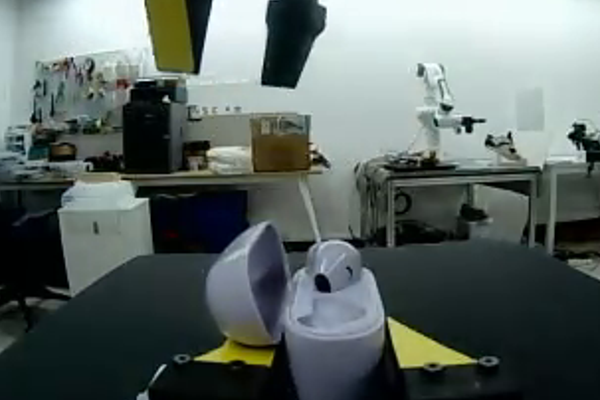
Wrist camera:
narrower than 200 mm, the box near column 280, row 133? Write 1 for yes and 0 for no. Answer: 0
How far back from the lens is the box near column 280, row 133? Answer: The z-distance from the camera to the box near column 280, row 133 is 247.7 cm.
